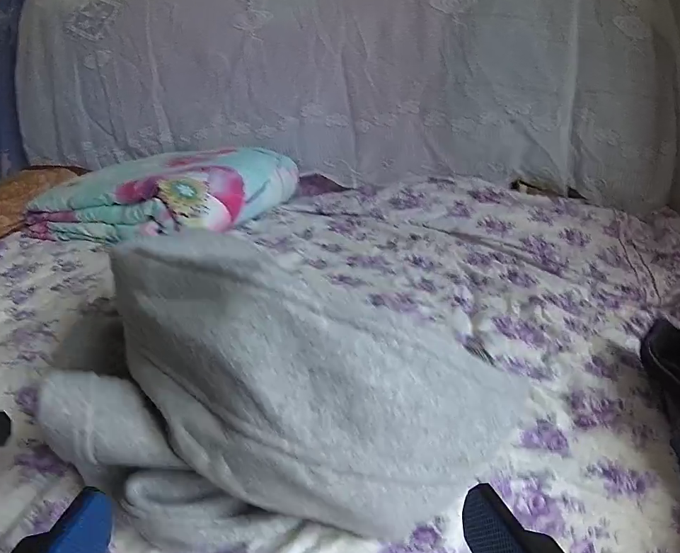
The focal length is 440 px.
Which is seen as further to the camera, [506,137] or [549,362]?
[506,137]

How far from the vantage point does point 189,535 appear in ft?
0.543

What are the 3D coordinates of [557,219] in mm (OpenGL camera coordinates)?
(414, 125, -760)

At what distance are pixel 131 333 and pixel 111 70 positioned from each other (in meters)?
1.091

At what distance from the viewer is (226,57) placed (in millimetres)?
929

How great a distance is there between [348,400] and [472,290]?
1.527 ft

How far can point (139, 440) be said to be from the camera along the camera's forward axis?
16.8 centimetres

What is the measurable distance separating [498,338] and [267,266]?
0.356 metres

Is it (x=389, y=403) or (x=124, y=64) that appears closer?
(x=389, y=403)

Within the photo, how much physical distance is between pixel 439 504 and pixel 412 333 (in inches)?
3.60

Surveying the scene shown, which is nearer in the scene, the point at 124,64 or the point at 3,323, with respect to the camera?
the point at 3,323

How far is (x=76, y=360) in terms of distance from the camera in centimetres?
29.9

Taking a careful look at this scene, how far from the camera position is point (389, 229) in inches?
31.23

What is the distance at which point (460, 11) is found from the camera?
0.772 m

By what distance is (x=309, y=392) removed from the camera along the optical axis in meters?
0.165

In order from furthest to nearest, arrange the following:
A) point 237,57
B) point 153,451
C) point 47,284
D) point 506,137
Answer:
point 237,57 > point 506,137 > point 47,284 > point 153,451

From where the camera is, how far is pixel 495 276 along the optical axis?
0.648m

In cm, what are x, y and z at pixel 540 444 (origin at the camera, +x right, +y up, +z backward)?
(15.9, -12.0, -29.3)

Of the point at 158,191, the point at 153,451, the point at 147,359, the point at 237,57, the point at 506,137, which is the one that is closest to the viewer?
the point at 153,451

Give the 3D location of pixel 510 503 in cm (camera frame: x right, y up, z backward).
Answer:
(11.3, -13.6, -23.3)

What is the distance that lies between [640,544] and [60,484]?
0.379m

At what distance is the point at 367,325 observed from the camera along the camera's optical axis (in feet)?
0.581

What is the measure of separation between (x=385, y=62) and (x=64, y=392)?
2.936ft
